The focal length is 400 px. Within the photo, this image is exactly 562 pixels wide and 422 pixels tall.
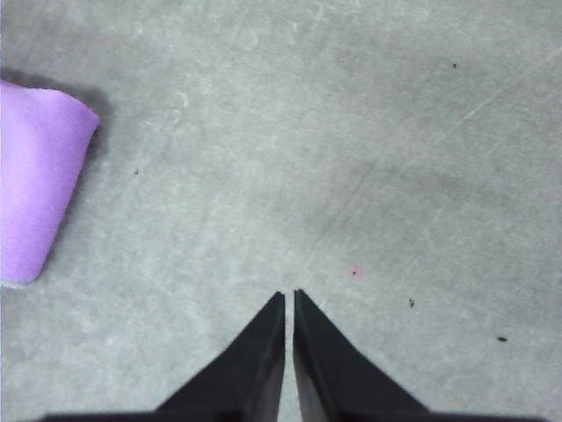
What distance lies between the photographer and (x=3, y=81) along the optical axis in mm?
272

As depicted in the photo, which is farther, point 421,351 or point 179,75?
point 179,75

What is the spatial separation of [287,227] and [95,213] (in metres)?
0.130

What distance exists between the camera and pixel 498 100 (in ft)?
0.810

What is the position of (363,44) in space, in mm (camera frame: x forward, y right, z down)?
(262, 49, -108)

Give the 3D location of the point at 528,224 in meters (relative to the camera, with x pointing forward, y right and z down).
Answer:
(0.235, 0.141, 0.009)

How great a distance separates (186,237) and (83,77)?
138 mm

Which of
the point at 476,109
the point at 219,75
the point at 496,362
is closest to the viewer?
the point at 496,362

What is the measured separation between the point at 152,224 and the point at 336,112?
0.461 ft

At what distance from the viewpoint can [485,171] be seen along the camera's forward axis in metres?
0.242

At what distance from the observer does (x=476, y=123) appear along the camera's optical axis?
0.247m

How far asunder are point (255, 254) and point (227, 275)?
2.2 cm

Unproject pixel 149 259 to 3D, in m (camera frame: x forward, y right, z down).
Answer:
(0.258, -0.090, 0.032)

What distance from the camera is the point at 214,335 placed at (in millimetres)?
247

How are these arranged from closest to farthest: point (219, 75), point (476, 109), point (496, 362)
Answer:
point (496, 362), point (476, 109), point (219, 75)

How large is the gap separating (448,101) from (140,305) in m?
0.234

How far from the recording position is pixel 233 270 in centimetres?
25.1

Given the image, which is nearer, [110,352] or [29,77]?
[110,352]

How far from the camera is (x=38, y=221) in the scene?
24.3 cm

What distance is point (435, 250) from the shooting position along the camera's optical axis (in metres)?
0.239

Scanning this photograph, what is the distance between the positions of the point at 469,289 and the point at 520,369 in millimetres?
51

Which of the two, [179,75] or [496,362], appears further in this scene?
[179,75]

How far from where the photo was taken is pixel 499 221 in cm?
23.7
